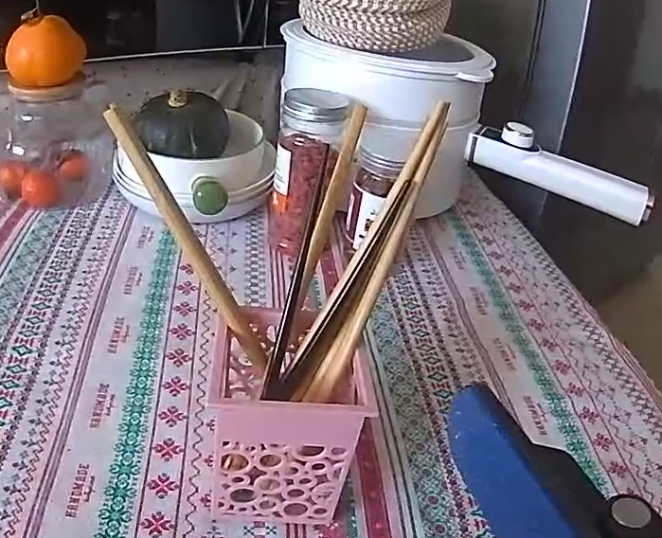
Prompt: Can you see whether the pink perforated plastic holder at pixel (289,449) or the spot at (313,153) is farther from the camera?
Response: Farther: the spot at (313,153)

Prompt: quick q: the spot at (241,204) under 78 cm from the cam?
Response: Yes.

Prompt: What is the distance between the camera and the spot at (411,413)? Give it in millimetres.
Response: 400 mm.

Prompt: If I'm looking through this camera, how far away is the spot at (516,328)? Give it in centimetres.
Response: Around 50.0 cm.

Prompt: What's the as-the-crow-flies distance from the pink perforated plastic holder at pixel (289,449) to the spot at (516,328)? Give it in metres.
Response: Estimated: 0.295 m.

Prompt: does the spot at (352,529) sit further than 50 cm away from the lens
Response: No.

